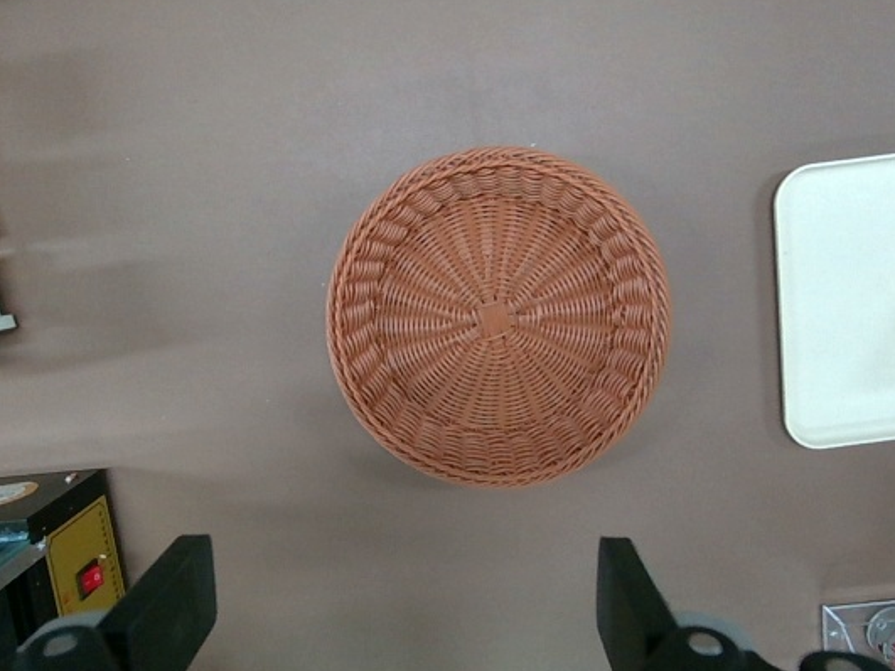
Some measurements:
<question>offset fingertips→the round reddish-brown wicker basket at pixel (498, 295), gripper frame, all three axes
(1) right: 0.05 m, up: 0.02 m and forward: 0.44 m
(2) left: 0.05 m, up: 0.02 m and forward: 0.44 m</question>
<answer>(1)</answer>
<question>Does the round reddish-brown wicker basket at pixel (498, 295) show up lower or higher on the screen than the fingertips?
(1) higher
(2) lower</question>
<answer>(1)</answer>
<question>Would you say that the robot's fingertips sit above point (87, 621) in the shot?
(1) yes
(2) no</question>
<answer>(1)</answer>
